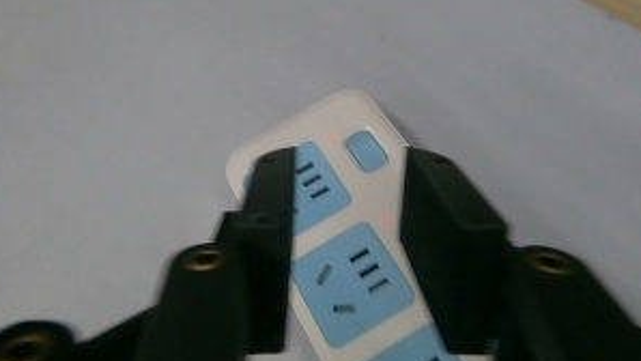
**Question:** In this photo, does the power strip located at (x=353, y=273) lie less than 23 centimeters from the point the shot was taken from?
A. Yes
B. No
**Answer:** A

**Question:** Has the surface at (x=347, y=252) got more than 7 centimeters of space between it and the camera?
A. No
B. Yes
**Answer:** B

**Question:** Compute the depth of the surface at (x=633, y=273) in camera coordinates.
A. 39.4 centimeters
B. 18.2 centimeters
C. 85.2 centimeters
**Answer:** B

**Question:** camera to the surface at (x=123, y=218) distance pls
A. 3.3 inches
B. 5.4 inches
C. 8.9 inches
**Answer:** C

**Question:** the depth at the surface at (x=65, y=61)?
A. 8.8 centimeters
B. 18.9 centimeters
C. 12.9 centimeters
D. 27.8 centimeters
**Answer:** D

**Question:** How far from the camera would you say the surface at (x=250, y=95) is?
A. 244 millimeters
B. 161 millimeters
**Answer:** A

